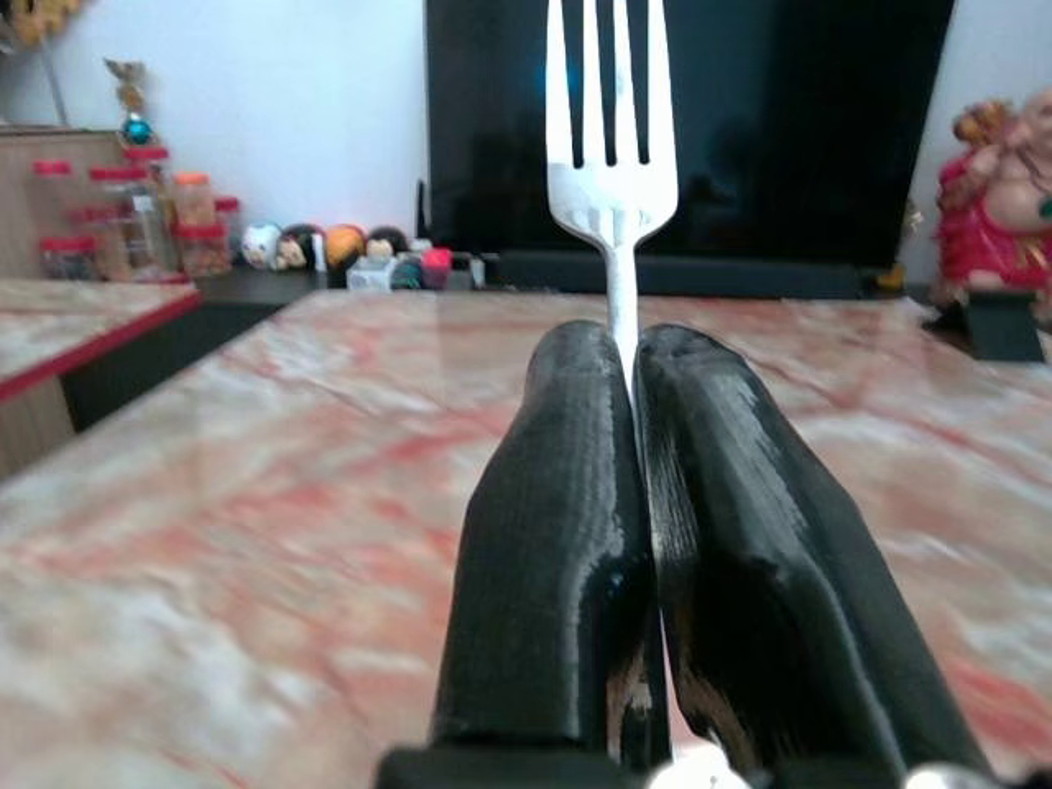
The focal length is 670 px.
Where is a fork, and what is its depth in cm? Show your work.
Position in the image: (612, 206)
Edge pixels: (549, 198), (676, 194)
Span in the image = sqrt((676 - 549)^2 + (198 - 194)^2) = 127 px
Actual span: about 2.2 cm
Distance from the camera = focal length * actual span / span in the image = 670 * 2.2 / 127 = 11.6 cm
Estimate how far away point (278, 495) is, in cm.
40.5
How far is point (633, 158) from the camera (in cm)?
11.8
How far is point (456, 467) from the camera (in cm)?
43.7
